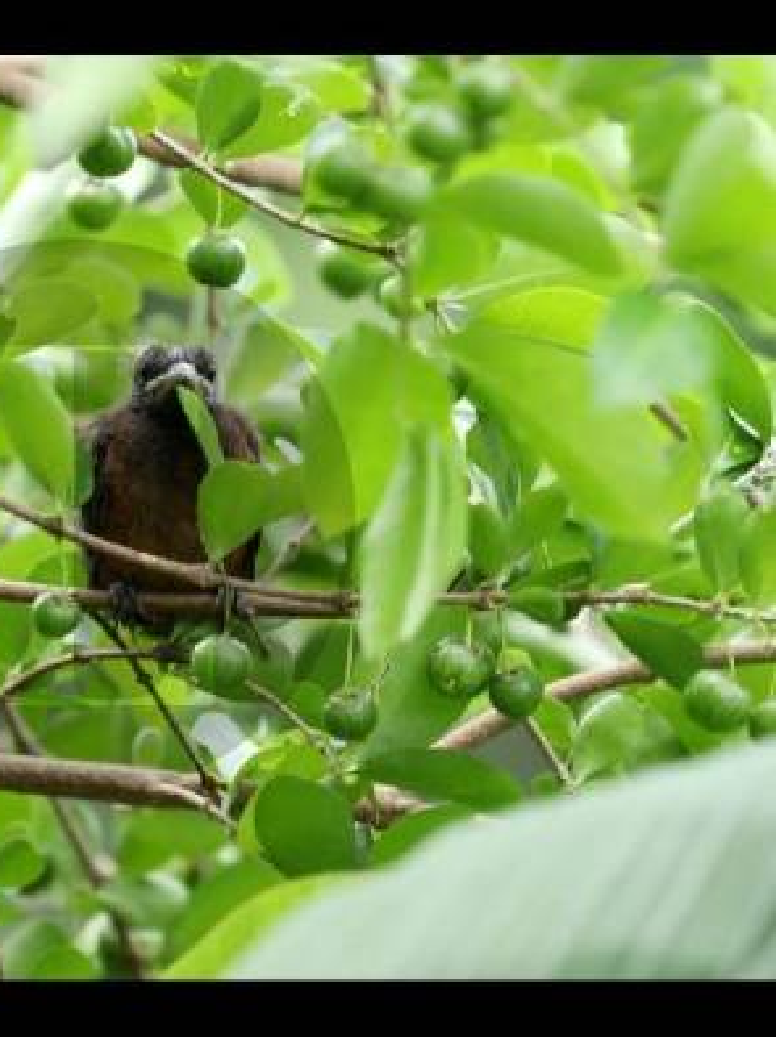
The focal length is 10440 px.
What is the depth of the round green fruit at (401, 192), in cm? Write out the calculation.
Edge pixels: (365, 195), (431, 195)
Physical span ~ 2.2 cm
Apparent span = 431 - 365 = 66 px
Distance from the camera = focal length * physical span / apparent span = 10440 * 2.2 / 66 = 348.0 cm
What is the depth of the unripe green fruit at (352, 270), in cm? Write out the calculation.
Edge pixels: (317, 272), (380, 272)
Physical span ~ 2.2 cm
Apparent span = 380 - 317 = 63 px
Distance from the camera = focal length * physical span / apparent span = 10440 * 2.2 / 63 = 364.6 cm
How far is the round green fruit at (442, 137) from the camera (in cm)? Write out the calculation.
Edge pixels: (404, 135), (472, 135)
Physical span ~ 2.2 cm
Apparent span = 472 - 404 = 68 px
Distance from the camera = focal length * physical span / apparent span = 10440 * 2.2 / 68 = 337.8 cm
